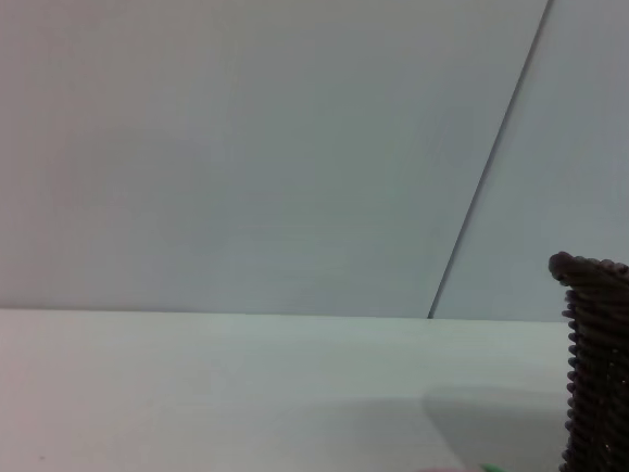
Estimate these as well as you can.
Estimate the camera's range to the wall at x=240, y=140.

0.407 metres

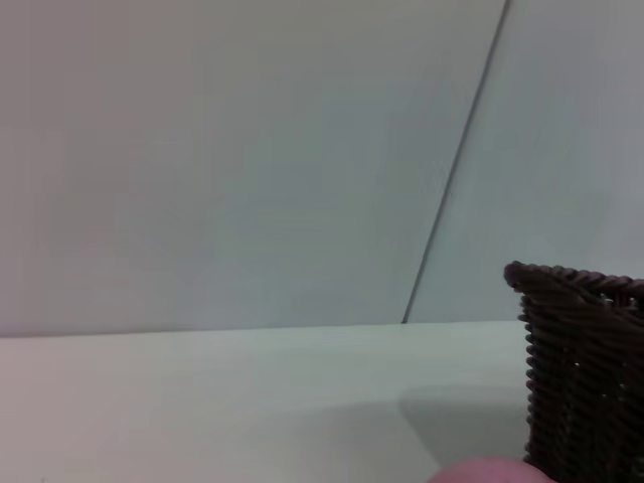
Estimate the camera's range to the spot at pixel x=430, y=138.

0.454 metres

